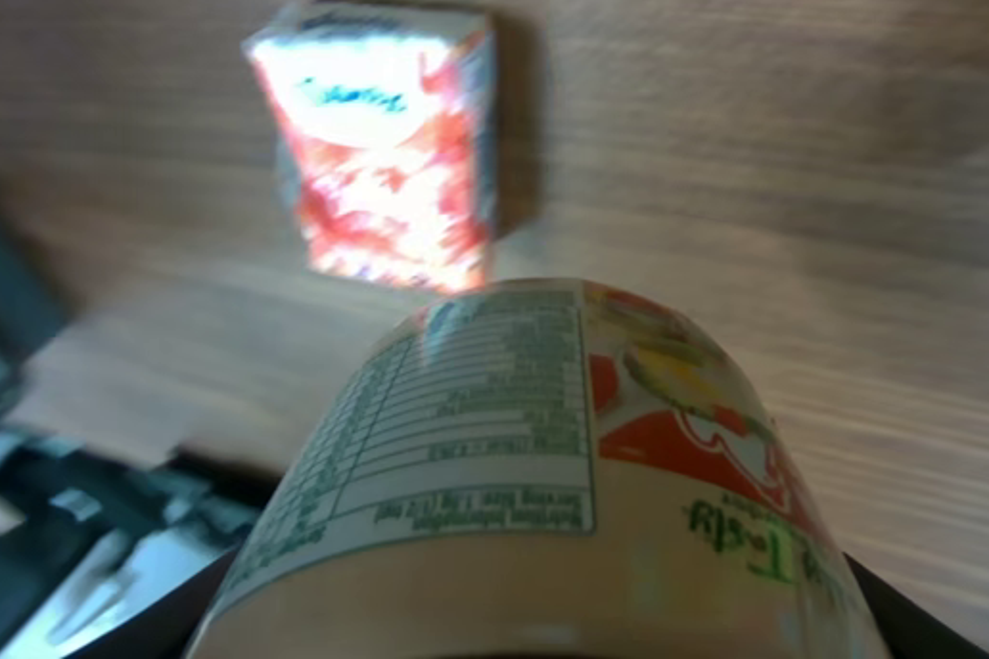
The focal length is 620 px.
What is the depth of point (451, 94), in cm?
13.8
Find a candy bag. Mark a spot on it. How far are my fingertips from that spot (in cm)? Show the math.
Where the fingertips would meet: at (539, 540), depth ≈ 9.5 cm
Candy bag: at (374, 71), depth ≈ 13.6 cm
Forward = object depth − fingertip depth = 13.6 − 9.5 = 4.1 cm
Right of the fingertips ≈ -3.6 cm
Down from the fingertips ≈ -8.8 cm
Total distance = √(forward² + right² + down²) = √(4.1² + (-3.6)² + (-8.8)²) = 10.4 cm
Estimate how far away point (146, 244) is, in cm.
26.5
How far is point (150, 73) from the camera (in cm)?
19.6
